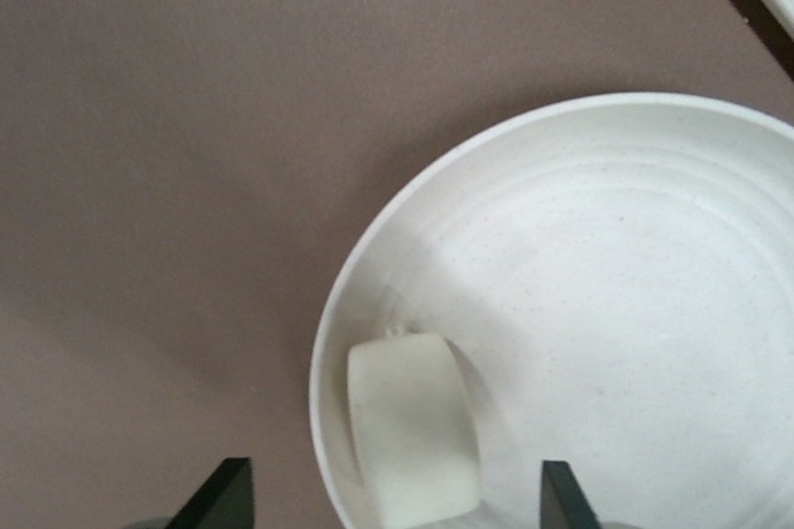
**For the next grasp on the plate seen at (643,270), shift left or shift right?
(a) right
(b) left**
(a)

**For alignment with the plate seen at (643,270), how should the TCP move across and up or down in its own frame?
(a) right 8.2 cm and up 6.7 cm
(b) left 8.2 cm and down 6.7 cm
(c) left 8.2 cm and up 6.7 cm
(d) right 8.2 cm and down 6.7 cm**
(a)

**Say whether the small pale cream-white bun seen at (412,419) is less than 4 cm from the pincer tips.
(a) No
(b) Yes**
(b)

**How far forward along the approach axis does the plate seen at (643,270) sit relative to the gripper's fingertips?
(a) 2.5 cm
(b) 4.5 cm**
(a)

